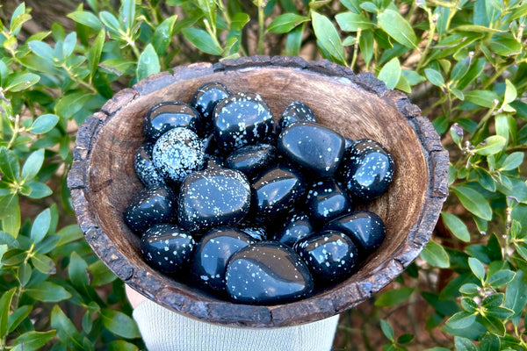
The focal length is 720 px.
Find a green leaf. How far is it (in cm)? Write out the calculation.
Location: (328, 37)
Edge pixels: (313, 11), (344, 63)
Apparent size = √((344 - 313)² + (63 - 11)²) = 61 px
Actual size ≈ 3.0 cm
Distance = focal length · actual size / apparent size = 720 · 3.0 / 61 = 35.4 cm
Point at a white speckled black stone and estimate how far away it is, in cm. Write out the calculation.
Location: (267, 275)
Edge pixels: (226, 274), (311, 276)
Apparent size = √((311 - 226)² + (276 - 274)²) = 85 px
Actual size ≈ 3.2 cm
Distance = focal length · actual size / apparent size = 720 · 3.2 / 85 = 27.1 cm
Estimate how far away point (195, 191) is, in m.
0.295
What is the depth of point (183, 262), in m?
0.289
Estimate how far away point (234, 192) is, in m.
0.297
